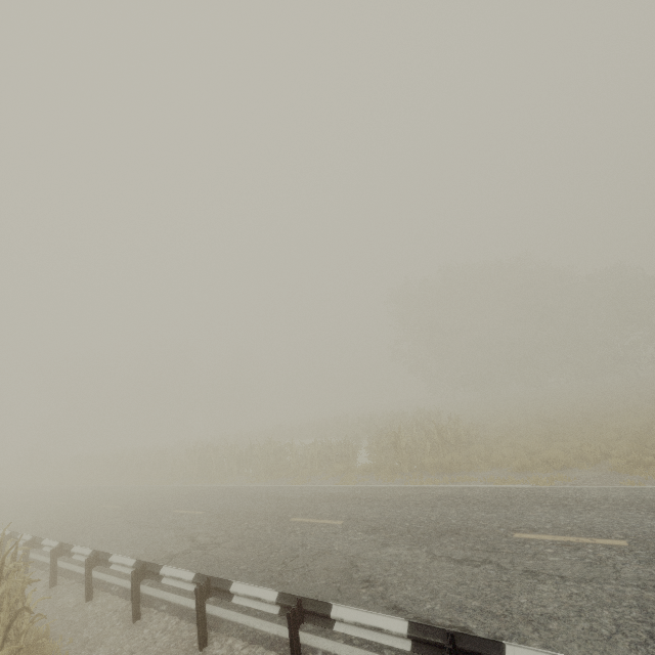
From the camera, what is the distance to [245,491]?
14.1m

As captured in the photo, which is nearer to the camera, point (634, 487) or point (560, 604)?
point (560, 604)

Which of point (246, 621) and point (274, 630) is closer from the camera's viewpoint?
point (274, 630)

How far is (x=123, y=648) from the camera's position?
5.54m

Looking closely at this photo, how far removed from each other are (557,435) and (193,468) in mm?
20056

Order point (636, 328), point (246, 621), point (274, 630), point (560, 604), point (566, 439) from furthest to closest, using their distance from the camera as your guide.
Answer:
point (636, 328)
point (566, 439)
point (246, 621)
point (274, 630)
point (560, 604)

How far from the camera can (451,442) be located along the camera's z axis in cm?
1422

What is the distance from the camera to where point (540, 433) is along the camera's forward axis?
16.0 m

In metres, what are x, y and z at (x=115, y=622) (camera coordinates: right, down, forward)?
(-4.10, 5.71, 6.33)

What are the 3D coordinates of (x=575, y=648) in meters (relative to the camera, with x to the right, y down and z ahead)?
(2.94, 3.80, 3.88)

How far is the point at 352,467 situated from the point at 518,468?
22.8 feet

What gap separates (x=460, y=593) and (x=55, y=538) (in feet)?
45.6

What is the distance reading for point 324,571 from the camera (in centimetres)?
647

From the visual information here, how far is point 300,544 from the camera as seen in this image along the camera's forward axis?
779 centimetres

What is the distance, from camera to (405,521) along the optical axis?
812cm

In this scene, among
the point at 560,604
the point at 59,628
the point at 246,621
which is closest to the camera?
the point at 560,604

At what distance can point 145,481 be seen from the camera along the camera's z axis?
71.8 ft

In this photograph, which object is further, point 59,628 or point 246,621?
point 59,628
